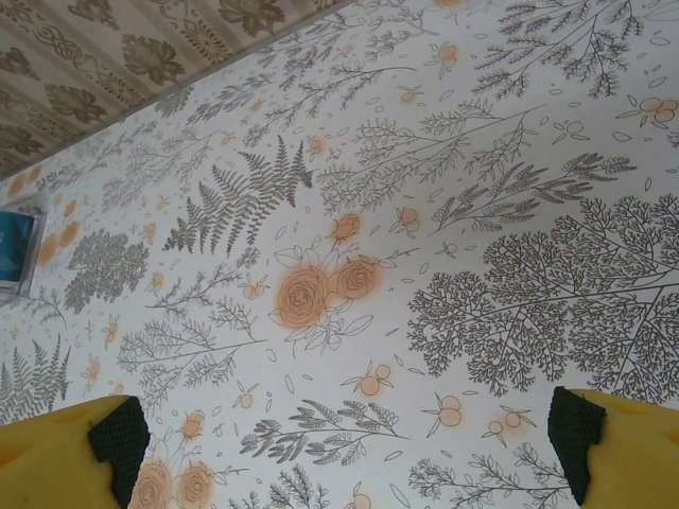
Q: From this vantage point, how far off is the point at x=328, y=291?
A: 275 mm, roughly.
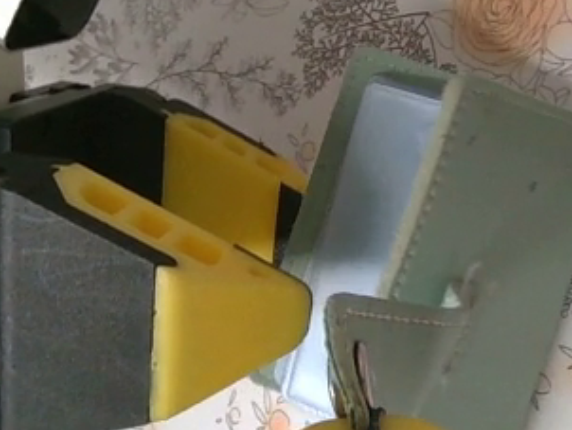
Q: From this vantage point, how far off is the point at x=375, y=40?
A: 258 mm, roughly.
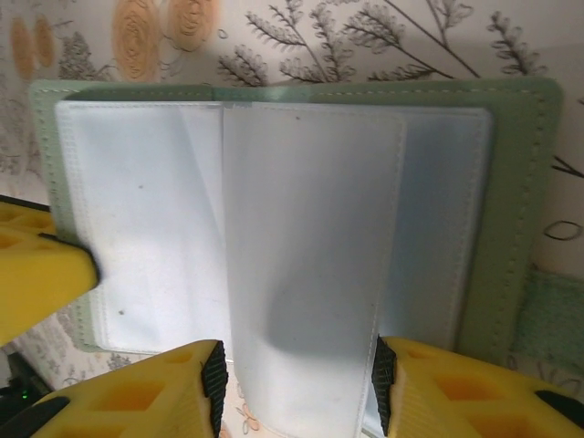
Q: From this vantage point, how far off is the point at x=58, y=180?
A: 121 mm, roughly.
